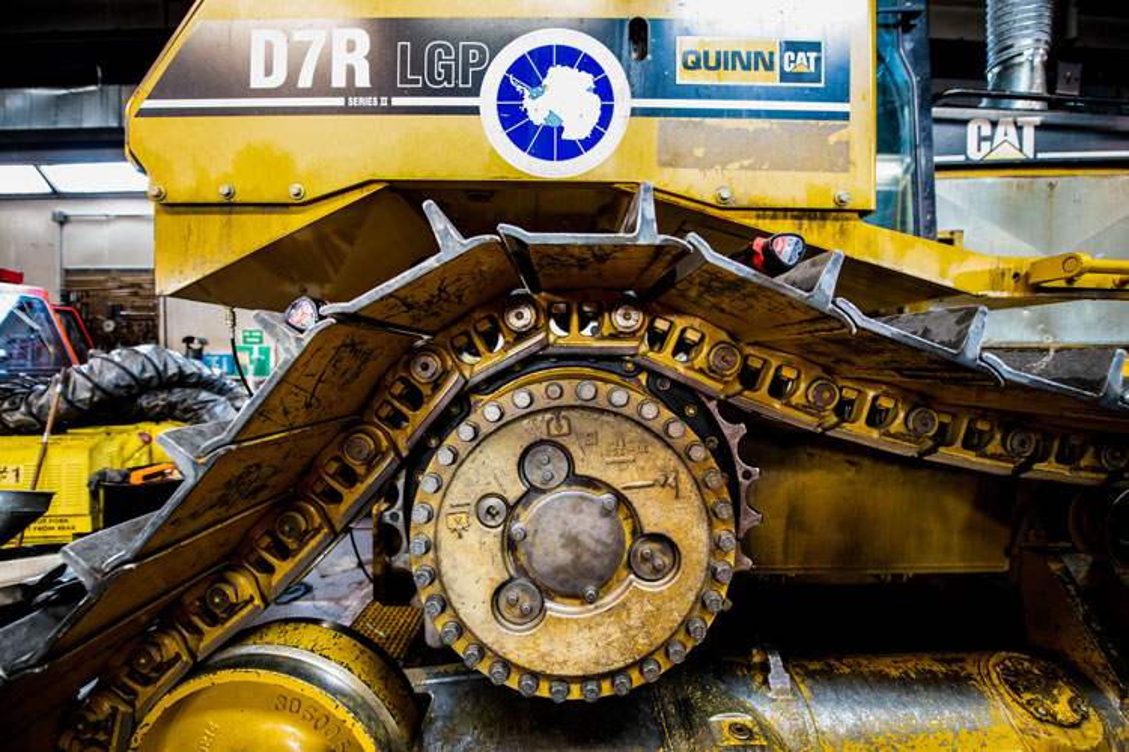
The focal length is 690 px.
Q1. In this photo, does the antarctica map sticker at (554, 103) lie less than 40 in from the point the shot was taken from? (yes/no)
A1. No.

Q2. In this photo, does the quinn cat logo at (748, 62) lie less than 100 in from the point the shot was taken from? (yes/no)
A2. Yes.

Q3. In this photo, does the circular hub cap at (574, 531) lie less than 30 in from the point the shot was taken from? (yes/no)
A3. No.

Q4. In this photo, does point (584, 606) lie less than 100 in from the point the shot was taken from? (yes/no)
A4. Yes.

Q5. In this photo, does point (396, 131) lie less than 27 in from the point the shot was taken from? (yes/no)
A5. No.

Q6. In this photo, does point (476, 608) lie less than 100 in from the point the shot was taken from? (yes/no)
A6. Yes.

